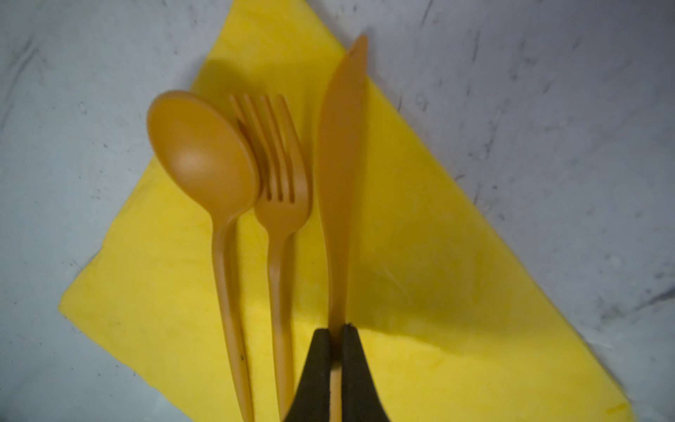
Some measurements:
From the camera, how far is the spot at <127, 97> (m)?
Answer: 0.096 meters.
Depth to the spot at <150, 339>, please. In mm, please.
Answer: 134 millimeters.
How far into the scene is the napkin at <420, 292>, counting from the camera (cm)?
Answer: 9.2 centimeters.
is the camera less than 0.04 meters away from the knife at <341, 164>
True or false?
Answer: False.
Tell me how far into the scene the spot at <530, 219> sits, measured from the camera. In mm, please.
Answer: 79 millimeters.
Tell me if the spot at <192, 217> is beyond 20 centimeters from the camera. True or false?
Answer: False.
